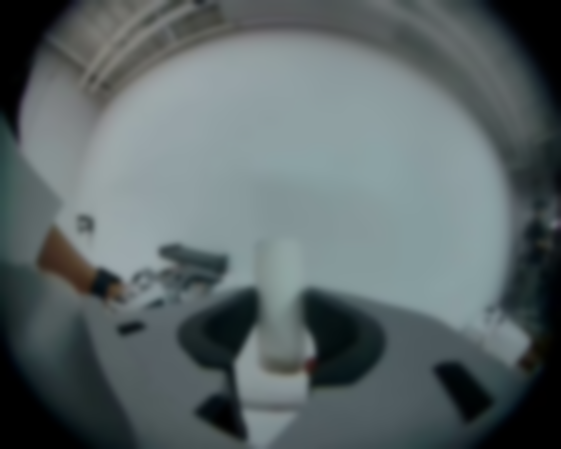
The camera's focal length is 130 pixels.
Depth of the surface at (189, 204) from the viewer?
Somewhere near 13.8 inches.
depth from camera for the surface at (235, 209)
Close to 13.4 inches.
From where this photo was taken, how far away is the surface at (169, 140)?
14.1 inches or so.
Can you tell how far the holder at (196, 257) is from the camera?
11.1 inches, roughly.
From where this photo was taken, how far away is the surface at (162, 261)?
I'd estimate 14.2 inches.
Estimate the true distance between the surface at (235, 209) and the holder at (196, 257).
About 6.2 inches, straight-line.
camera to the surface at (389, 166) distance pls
About 12.5 inches from the camera.
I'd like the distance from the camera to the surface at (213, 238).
13.6 inches from the camera.
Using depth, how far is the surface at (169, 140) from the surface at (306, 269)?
Around 25.5 inches.
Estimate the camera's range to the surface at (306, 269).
13.1 inches.
